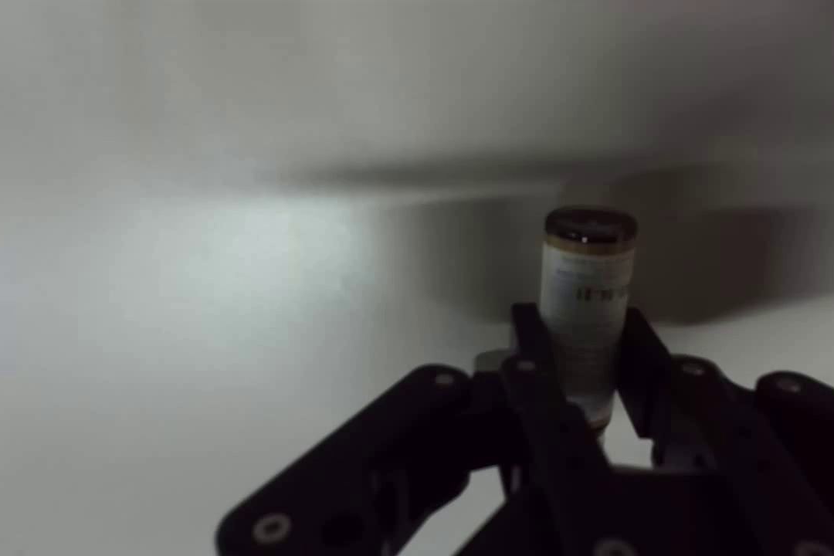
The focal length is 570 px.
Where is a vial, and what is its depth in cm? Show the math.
Location: (591, 232)
Opposite edges: (540, 314), (623, 324)
Size in the image = √((623 − 540)² + (324 − 314)²) = 84 px
True size ≈ 2.2 cm
Distance from the camera = focal length × true size / size in the image = 570 × 2.2 / 84 = 14.9 cm
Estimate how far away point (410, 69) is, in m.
0.153
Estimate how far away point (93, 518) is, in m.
0.200
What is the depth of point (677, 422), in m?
0.114
